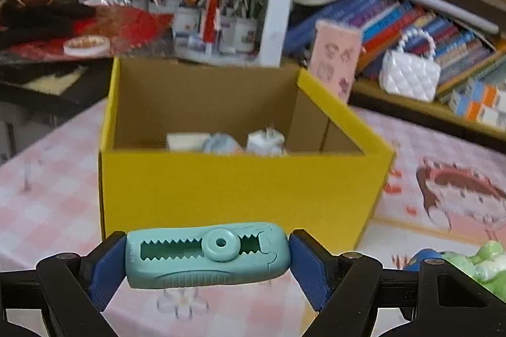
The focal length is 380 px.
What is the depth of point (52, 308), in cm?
7.1
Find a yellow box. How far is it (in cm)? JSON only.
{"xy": [323, 189], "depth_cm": 28.9}
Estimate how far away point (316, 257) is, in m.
0.108
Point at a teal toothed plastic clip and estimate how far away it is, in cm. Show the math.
Location: (239, 253)
Endpoints: (125, 260), (289, 250)
Span in the image = √((289 - 125)² + (260 - 250)²) = 164 px
Real span ≈ 5.6 cm
Depth = focal length · real span / span in the image = 380 · 5.6 / 164 = 13.0 cm
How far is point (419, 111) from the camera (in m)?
0.706
